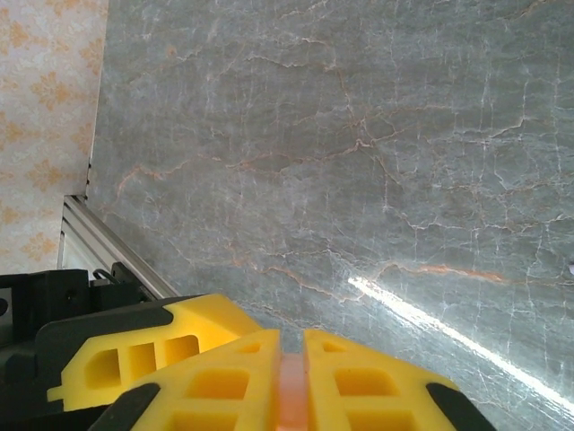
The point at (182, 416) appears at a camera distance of 5.7 cm.
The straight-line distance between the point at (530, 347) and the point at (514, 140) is 12.5 cm.
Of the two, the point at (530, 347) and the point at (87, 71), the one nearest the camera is the point at (530, 347).
